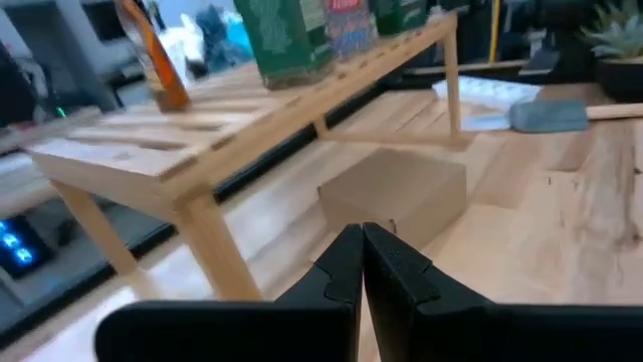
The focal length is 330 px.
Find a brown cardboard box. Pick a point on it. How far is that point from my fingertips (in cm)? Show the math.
Where the fingertips would meet: pixel (354, 242), depth ≈ 11.0 cm
Brown cardboard box: pixel (400, 190), depth ≈ 31.2 cm
Forward = object depth − fingertip depth = 31.2 − 11.0 = 20.2 cm
Right of the fingertips ≈ 6.2 cm
Down from the fingertips ≈ -1.4 cm
Distance = √(forward² + right² + down²) = √(20.2² + 6.2² + (-1.4)²) = 21.2 cm
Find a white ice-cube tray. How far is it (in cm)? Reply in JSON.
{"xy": [492, 94], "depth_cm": 56.9}
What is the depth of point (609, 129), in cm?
40.9
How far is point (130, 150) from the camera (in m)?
0.194
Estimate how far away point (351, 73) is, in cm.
25.2
